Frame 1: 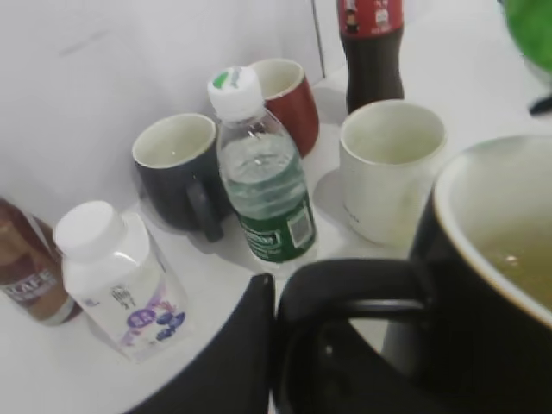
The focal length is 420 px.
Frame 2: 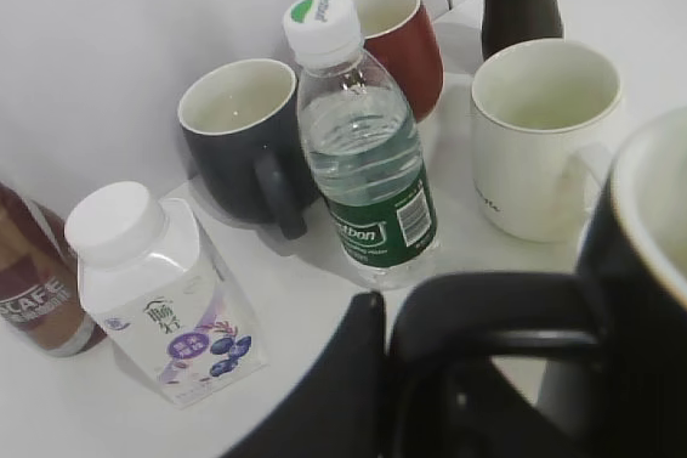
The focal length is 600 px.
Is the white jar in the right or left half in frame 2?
Left
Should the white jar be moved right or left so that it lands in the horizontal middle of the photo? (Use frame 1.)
Right
